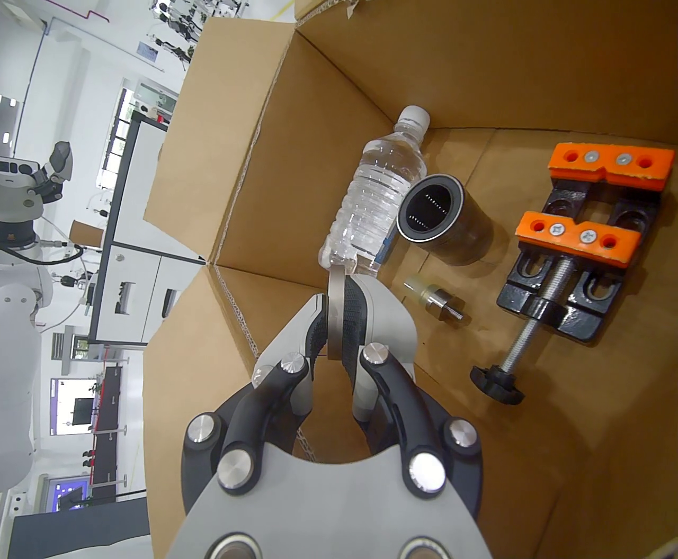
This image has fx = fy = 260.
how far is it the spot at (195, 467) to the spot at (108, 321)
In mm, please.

991mm

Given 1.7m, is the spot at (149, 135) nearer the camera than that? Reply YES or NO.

YES

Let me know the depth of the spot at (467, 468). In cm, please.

7.0cm

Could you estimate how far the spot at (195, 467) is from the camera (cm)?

6.9cm

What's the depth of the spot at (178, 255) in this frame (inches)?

33.1in

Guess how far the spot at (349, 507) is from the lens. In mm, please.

60mm

